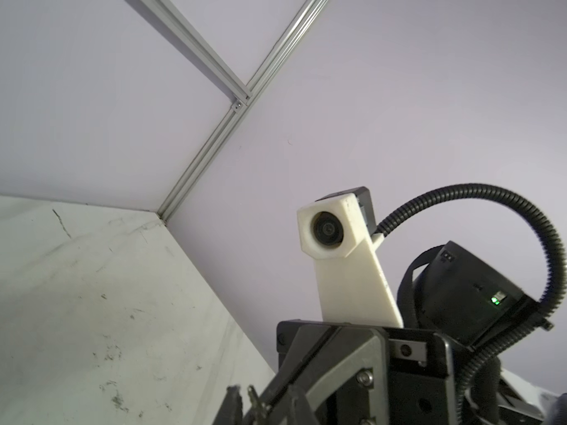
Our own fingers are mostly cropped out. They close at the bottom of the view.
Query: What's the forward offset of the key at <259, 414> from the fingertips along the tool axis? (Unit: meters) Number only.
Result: 0.006
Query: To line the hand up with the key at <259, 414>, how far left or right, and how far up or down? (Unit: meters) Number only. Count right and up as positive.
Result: -0.003, -0.013
